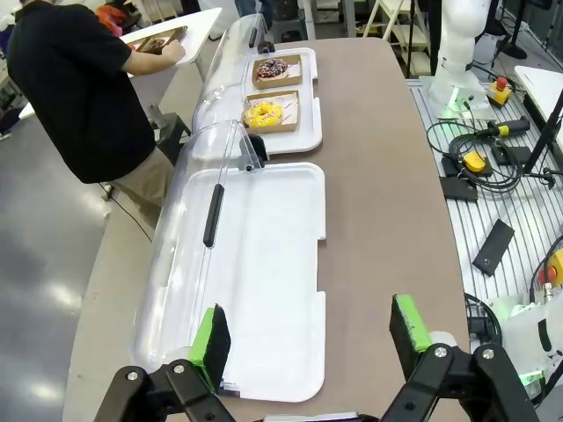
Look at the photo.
Query: please estimate depth for point (458, 192)
Result: 736 millimetres
Query: Can you estimate how far point (442, 174) is from point (91, 354)?
Result: 1828 millimetres
Query: What is the distance between the camera and point (127, 257)?
Result: 1719 millimetres
Query: What's the distance from my viewpoint to point (530, 260)?
Result: 610 millimetres
Query: What's the distance from my viewpoint to point (234, 114)?
Result: 562 millimetres
